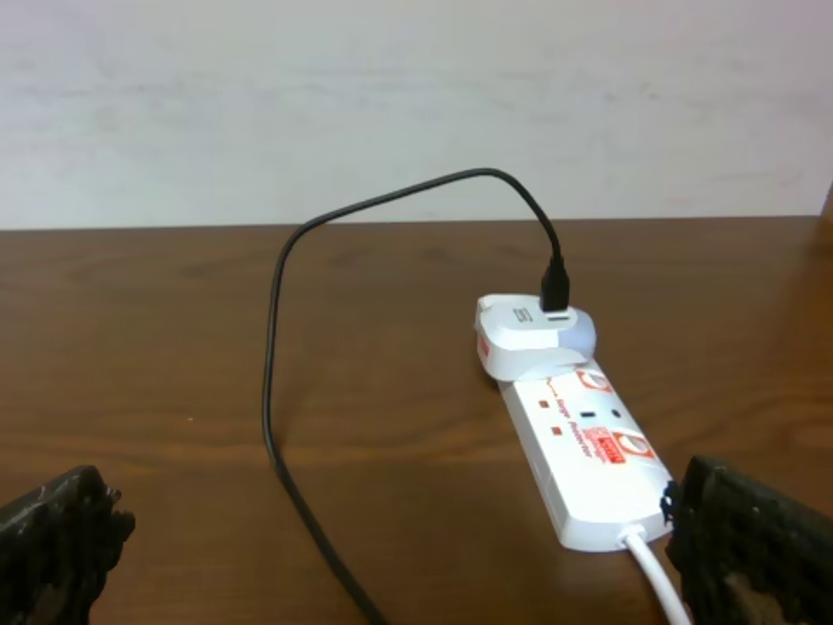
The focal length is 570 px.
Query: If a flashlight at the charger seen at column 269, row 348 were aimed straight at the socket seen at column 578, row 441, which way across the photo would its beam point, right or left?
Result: Right
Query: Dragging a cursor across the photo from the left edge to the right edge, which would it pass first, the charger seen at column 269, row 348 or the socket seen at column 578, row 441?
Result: The charger
